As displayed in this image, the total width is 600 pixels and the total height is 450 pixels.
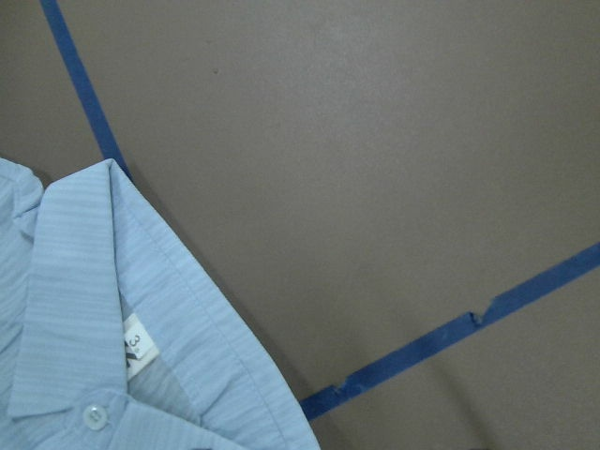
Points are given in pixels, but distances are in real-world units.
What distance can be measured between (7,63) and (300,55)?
18.1 centimetres

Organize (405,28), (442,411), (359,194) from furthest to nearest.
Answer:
(405,28), (359,194), (442,411)

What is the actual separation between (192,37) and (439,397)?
23.6cm

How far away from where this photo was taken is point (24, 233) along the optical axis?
23.0 cm

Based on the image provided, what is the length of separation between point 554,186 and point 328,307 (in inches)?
5.05

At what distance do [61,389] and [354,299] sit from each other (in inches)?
5.81

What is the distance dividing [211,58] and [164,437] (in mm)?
202

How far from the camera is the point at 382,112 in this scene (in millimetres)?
235

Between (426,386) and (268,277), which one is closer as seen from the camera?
(426,386)

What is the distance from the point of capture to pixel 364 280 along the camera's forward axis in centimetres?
21.4

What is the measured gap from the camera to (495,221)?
21.4cm

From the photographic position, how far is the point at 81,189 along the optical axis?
0.226m

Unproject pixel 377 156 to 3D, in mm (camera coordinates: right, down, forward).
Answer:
(40, -36, 229)

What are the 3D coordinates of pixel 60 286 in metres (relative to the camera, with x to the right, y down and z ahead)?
(-0.121, 0.032, 0.218)

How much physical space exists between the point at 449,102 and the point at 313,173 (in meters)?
0.083

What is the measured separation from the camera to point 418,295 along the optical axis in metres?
0.209

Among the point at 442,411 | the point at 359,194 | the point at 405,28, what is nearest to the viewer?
the point at 442,411

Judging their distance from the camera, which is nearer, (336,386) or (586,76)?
(336,386)

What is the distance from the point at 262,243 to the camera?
0.735ft

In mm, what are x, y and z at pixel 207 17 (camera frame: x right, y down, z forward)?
(-56, -123, 259)

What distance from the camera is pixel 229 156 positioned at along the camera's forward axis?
0.779 feet

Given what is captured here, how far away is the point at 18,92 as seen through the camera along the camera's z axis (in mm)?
260

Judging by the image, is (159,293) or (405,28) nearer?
(159,293)
